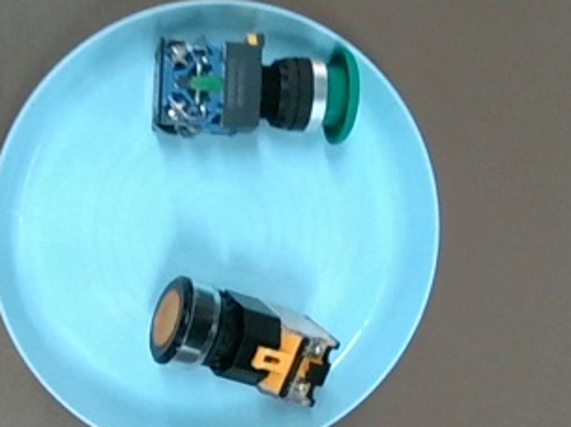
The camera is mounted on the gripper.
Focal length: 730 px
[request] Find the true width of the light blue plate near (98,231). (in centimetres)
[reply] The light blue plate near (98,231) is approximately 18.4 cm in width.
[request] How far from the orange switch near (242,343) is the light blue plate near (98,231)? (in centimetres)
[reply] The vector from the light blue plate near (98,231) to the orange switch near (242,343) has a length of 7.5 cm.
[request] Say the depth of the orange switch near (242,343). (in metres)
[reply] In this image, the depth of the orange switch near (242,343) is roughly 0.270 m.
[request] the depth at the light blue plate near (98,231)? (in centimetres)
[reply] The camera sees the light blue plate near (98,231) at a depth of 29.6 cm.
